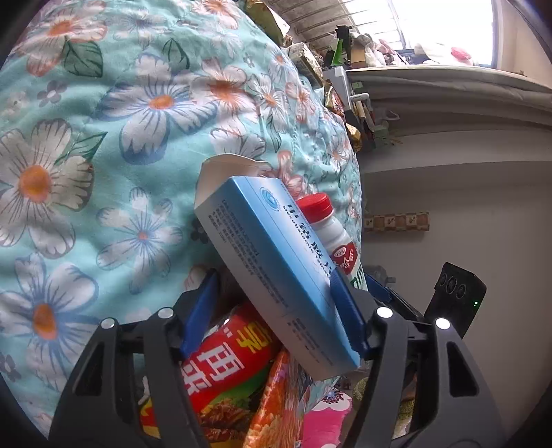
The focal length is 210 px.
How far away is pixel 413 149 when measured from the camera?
4.265 ft

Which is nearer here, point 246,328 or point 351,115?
point 246,328

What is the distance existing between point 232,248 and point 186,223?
0.114 ft

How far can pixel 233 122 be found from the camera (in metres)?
0.144

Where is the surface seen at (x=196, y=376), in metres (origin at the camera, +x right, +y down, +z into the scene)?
(-0.041, 0.080, 0.080)

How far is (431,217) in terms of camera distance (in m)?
1.636

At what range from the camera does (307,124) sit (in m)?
0.253

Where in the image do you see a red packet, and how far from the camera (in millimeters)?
(228, 365), 91 millimeters

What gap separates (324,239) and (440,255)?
2.017 m

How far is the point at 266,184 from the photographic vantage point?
0.420 ft

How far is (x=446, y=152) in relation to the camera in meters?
1.136

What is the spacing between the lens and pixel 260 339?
10.7 centimetres

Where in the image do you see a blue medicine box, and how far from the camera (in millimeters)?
(276, 262), 98 millimeters

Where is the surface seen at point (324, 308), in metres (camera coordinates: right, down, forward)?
(0.024, 0.045, 0.099)

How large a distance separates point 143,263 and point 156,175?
0.047m

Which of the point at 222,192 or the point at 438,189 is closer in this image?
the point at 222,192

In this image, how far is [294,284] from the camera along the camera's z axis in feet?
0.319

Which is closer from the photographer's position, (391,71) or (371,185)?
(391,71)

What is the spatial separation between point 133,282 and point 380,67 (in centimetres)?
144.3
